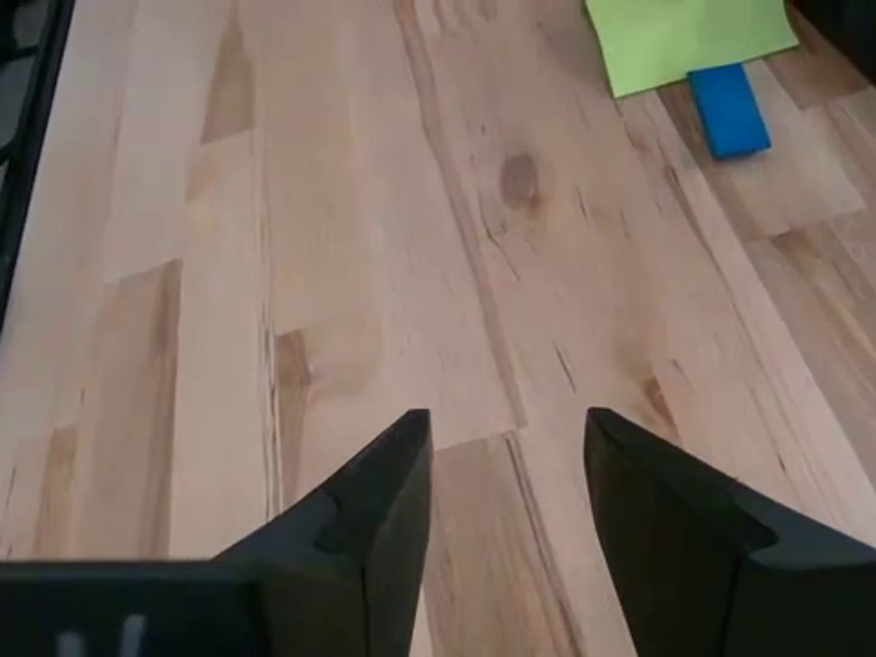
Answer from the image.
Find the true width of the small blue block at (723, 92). Close to 0.022 meters.
